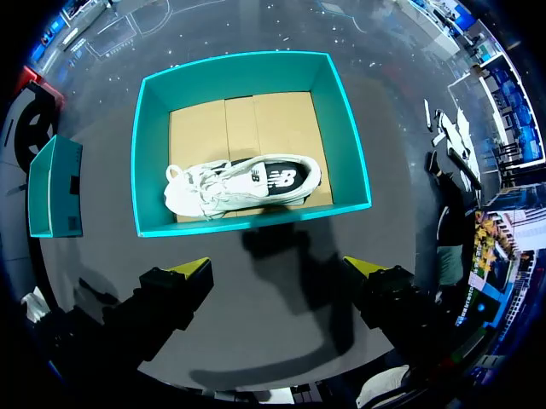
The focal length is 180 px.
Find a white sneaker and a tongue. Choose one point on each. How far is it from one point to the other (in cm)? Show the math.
White sneaker: at (211, 189), depth ≈ 27.7 cm
Tongue: at (251, 182), depth ≈ 27.1 cm
Offset in the image plane ≈ 6.7 cm
Depth offset = 27.7 - 27.1 = 0.6 cm
Distance = sqrt(offset in the image plane^2 + depth offset^2) = sqrt(6.7^2 + 0.6^2) = 6.7 cm
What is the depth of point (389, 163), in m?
0.419
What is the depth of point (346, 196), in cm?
32.2
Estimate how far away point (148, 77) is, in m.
0.226
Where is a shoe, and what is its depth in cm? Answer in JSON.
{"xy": [431, 165], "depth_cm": 127.3}
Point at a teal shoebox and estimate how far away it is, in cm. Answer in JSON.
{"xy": [234, 76], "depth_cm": 30.1}
